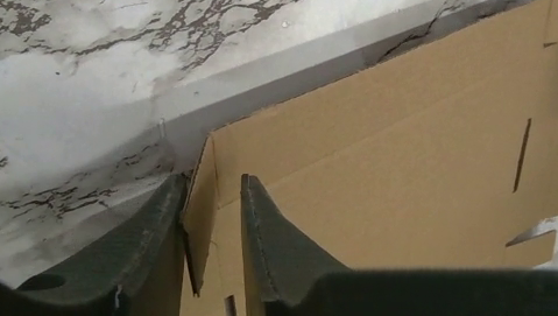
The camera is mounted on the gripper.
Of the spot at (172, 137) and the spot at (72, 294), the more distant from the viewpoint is the spot at (172, 137).
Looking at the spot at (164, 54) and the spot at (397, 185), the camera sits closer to the spot at (164, 54).
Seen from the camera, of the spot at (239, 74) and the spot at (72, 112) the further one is the spot at (239, 74).
